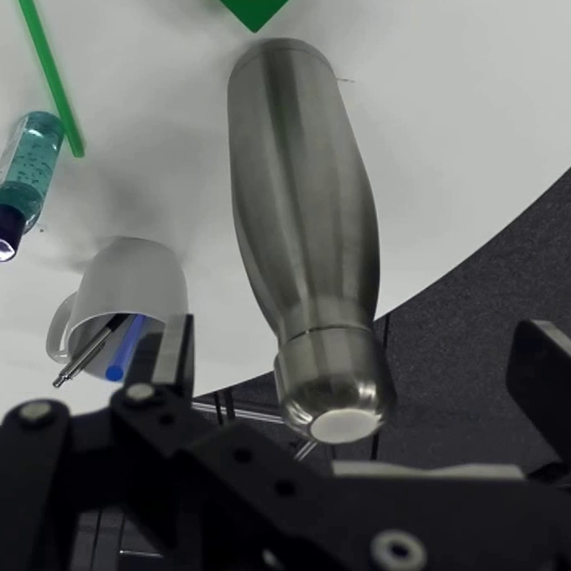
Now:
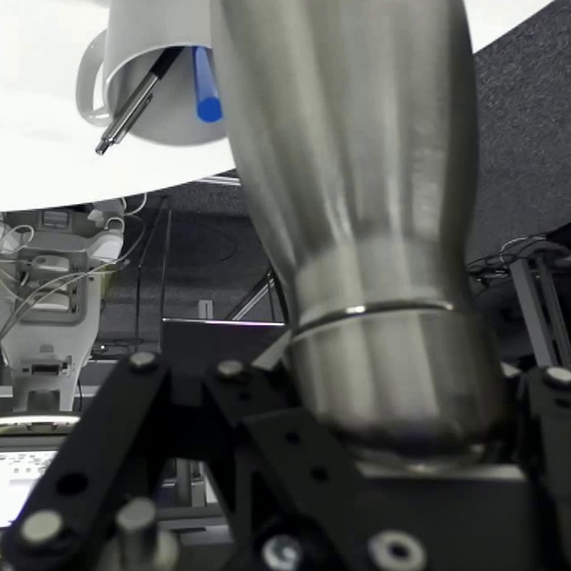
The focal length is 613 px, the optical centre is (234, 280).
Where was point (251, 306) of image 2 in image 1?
hidden
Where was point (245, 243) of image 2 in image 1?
hidden
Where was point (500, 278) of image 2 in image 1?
hidden
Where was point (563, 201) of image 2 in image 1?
[525, 447]
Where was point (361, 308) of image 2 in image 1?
moved
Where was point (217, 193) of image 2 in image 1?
hidden
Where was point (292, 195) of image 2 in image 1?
moved
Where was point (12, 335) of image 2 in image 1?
out of view
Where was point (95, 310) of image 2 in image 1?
hidden
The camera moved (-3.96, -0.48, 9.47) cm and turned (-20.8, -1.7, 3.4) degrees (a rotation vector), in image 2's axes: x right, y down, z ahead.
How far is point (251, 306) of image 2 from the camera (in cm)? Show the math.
Same point in image 1: hidden, so can't triangulate
Estimated depth ≈ 409.3 cm
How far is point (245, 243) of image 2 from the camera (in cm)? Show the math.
Same point in image 1: hidden, so can't triangulate
Estimated depth ≈ 332.8 cm
